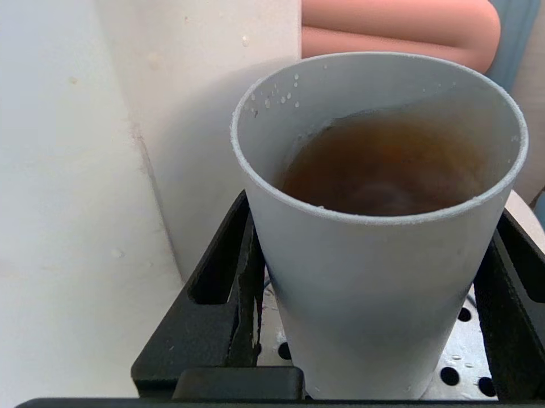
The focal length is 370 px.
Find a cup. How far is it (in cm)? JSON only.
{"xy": [372, 273], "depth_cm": 6.7}
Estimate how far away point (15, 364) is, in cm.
10.7
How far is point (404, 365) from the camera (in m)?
0.095
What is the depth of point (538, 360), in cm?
6.3
